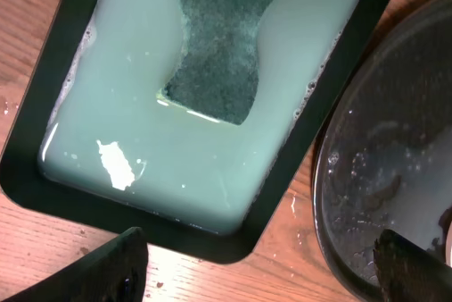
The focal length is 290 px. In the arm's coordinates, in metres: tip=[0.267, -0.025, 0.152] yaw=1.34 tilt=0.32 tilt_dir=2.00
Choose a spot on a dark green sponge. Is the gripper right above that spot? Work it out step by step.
Dark green sponge: at (225, 52)
Where the gripper would land: (212, 134)
Offset right in the picture ~ 0.011 m
Offset up in the picture ~ 0.066 m
Picture right, in the arm's axes = (cos(yaw), sin(yaw)) = (cos(1.34), sin(1.34)) = (0.229, 0.973)
Picture up, in the arm's axes = (-sin(yaw), cos(yaw)) = (-0.973, 0.229)
Move = offset right * picture right + offset up * picture up = 0.011 * (0.229, 0.973) + 0.066 * (-0.973, 0.229) = (-0.062, 0.026) m
Target = tip + move = (0.267, -0.025) + (-0.062, 0.026) = (0.205, 0.001) m
Length of the move = sqrt((-0.062)**2 + 0.026**2) = 0.067 m
Lined up (within 0.02 m)? 0.067 >= 0.02, so no
